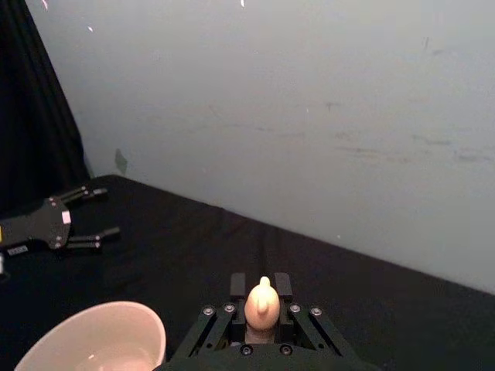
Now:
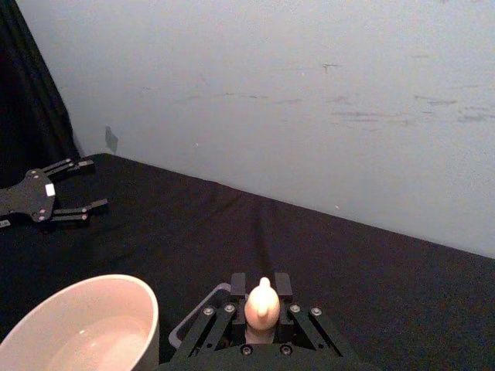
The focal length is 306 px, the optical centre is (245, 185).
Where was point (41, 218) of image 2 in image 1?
[57, 245]
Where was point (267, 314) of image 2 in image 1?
moved
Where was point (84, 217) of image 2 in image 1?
[98, 245]
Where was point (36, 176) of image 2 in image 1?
[54, 203]
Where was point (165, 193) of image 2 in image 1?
[172, 217]
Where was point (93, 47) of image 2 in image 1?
[109, 76]
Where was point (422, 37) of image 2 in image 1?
[418, 83]
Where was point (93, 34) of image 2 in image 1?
[109, 65]
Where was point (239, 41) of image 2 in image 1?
[247, 78]
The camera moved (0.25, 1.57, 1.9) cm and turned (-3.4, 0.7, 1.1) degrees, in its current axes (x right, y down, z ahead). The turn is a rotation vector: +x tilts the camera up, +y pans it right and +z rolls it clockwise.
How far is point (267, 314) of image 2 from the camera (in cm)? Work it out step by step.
Match in image 1: it moved, so can't triangulate
Estimated depth: about 12.8 cm
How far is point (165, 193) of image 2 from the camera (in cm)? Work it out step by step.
Match in image 1: (172, 217)
Lens distortion: small
Without the rotation = (172, 217) rotated by (3.4, -0.7, -1.1) degrees = (169, 200)
Shift in y = 200 - 193 = 7 px, too small to triangulate
Estimated depth: about 59.5 cm
